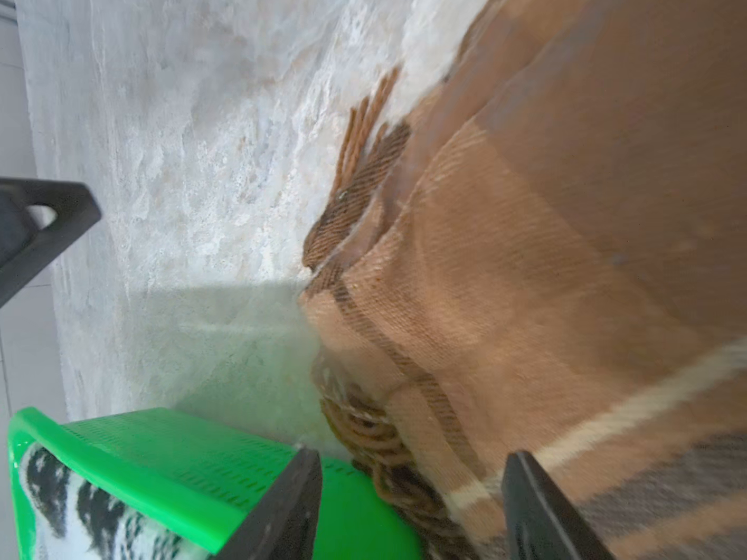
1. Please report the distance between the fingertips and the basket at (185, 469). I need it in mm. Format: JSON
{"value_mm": 185}
